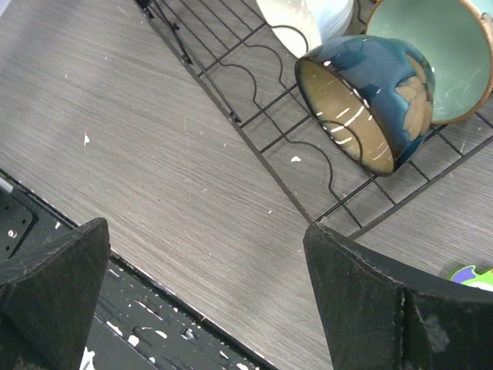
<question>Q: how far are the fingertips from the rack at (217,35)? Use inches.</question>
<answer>13.9</answer>
